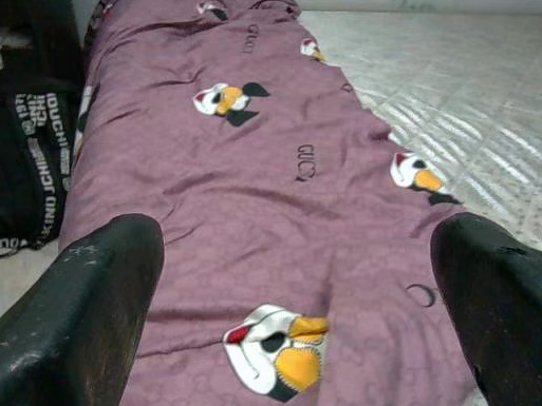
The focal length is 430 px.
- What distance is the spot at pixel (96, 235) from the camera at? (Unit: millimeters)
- About 82 mm
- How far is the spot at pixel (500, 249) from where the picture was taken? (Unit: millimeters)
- About 77 mm
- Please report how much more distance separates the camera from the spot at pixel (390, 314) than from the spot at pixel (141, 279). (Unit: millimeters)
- About 211 mm
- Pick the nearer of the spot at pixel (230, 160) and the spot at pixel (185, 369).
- The spot at pixel (185, 369)
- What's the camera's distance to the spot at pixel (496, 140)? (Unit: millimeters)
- About 711 mm
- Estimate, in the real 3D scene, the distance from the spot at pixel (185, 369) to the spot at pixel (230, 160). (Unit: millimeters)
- About 315 mm
